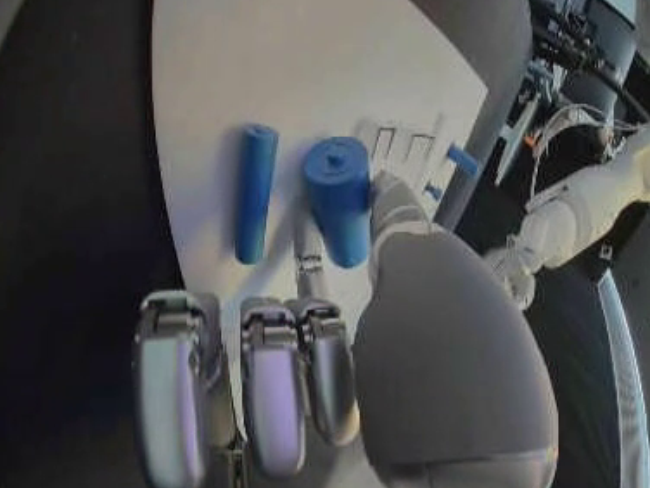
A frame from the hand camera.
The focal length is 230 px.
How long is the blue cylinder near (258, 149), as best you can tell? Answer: It measures roughly 49 mm.
